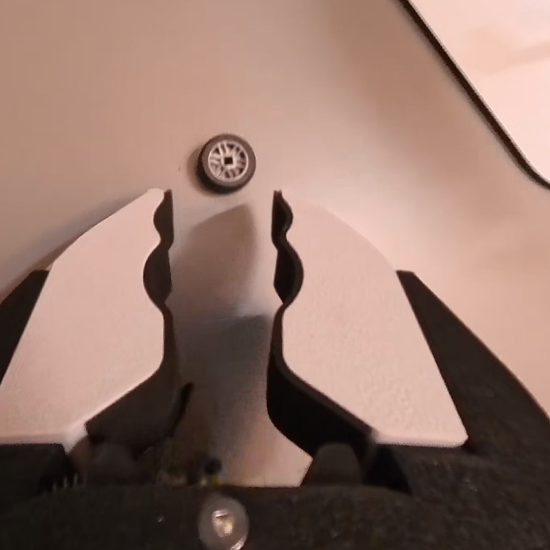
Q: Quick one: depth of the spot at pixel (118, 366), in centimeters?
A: 7.2 centimeters.
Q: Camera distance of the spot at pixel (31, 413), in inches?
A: Around 2.5 inches.
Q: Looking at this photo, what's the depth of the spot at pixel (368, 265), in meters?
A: Around 0.099 meters.
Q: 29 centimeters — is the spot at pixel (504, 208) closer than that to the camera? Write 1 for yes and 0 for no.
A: 1
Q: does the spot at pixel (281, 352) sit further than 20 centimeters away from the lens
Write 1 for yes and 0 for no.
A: 0
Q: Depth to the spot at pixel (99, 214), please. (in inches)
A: 5.8 inches.
